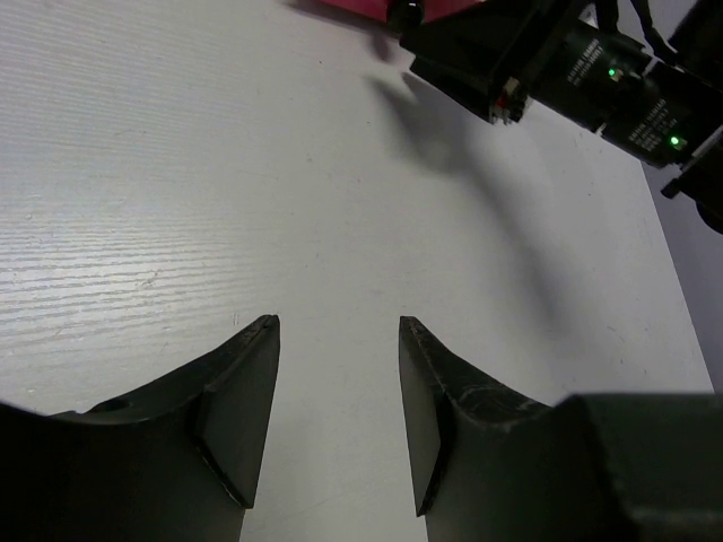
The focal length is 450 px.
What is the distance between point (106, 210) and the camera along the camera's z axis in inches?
8.70

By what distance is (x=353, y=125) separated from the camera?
0.332 metres

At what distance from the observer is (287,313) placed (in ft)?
0.865

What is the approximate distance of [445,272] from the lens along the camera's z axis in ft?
1.146

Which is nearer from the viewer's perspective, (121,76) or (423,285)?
(121,76)

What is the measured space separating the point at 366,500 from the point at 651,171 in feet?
2.200

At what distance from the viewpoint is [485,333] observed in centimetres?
35.8

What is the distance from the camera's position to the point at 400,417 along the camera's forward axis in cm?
29.1

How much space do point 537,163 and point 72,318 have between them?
1.465 feet

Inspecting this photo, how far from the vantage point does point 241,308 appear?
248 mm

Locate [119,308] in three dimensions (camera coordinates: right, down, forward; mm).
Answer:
(-113, 16, 213)

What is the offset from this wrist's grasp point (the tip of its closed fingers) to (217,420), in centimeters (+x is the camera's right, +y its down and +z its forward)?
(-2.1, 1.2, -6.4)

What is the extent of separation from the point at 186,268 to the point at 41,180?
0.078 m

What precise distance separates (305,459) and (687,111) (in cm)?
31.4

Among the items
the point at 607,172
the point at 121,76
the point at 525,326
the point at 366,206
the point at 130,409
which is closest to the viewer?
the point at 130,409

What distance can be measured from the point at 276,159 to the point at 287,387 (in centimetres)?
14.3

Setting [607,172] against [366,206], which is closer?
[366,206]

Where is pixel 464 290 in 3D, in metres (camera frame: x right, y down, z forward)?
(0.090, 0.012, 0.356)

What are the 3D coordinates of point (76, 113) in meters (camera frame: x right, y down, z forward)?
(-0.141, -0.083, 0.224)

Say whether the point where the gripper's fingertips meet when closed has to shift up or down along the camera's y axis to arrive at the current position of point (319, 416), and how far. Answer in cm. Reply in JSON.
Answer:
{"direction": "down", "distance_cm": 6.5}

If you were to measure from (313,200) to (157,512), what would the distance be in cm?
24.4

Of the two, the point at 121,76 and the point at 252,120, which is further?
the point at 252,120

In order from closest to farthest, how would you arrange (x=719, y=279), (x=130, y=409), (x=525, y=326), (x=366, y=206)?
1. (x=130, y=409)
2. (x=366, y=206)
3. (x=525, y=326)
4. (x=719, y=279)

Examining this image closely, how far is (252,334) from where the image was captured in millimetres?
122

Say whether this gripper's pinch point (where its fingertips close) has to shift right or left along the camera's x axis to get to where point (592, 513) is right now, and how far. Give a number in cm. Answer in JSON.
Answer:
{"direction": "right", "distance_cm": 2.4}

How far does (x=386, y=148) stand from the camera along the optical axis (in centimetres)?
34.7

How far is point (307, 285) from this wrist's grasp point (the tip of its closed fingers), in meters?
0.129
